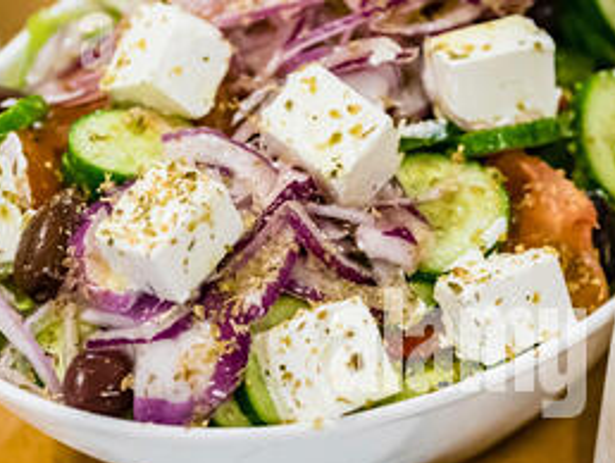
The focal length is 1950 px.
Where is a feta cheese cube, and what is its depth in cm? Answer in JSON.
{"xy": [325, 363], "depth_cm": 43.2}
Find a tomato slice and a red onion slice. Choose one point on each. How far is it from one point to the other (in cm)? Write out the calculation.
Tomato slice: at (556, 223), depth ≈ 47.3 cm
Red onion slice: at (17, 332), depth ≈ 46.1 cm
Offset in the image plane ≈ 13.0 cm
Depth offset = 47.3 − 46.1 = 1.2 cm
Straight-line distance = √(offset in the image plane² + depth offset²) = √(13.0² + 1.2²) = 13.1 cm
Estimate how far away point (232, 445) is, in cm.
42.9
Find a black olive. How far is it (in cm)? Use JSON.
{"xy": [48, 247], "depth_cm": 45.5}
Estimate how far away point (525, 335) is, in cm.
44.8
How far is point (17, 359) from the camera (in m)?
0.46
